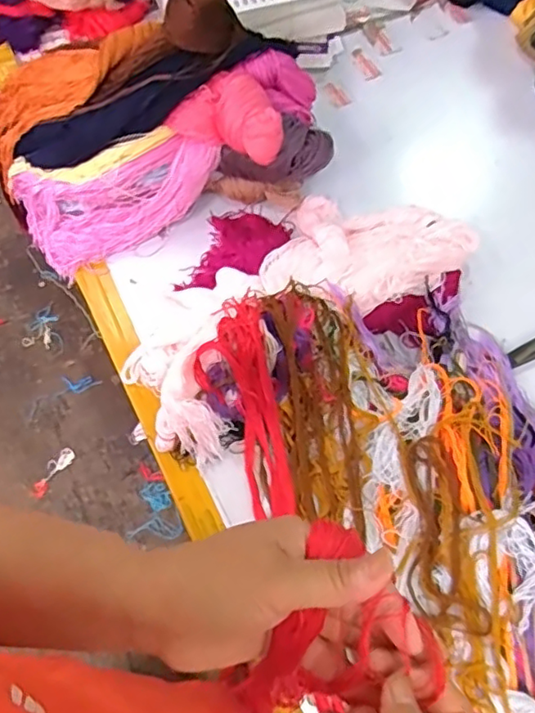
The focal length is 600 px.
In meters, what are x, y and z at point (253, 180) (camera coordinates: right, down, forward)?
(-0.020, -0.246, 0.849)

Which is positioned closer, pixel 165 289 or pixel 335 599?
pixel 335 599

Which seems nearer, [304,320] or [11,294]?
[304,320]

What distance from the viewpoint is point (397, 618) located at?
29.4 centimetres

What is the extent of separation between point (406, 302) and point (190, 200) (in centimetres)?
32.5

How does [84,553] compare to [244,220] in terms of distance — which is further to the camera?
[244,220]

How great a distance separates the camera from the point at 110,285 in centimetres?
82.8

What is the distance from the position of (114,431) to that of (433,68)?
1.004 metres

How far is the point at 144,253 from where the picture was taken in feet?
2.776

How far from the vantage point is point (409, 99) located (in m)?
1.040

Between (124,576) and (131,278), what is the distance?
0.583 m

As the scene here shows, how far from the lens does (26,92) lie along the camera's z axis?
80.9 cm

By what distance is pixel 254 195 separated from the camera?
2.854 ft

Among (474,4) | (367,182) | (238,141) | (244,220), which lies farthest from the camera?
(474,4)

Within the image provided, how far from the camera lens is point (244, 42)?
2.595 ft

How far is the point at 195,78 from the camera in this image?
763 millimetres

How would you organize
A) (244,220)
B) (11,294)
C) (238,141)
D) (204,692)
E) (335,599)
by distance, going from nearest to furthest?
(335,599) < (204,692) < (238,141) < (244,220) < (11,294)

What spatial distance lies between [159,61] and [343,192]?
328 millimetres

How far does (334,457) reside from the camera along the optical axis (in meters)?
0.679

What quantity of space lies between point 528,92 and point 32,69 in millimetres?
801

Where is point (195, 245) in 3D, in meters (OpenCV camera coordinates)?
(-0.101, -0.155, 0.849)

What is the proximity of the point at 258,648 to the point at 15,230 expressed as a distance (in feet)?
5.288

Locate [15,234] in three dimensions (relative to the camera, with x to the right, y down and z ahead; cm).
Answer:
(-69.3, -33.4, 166.6)
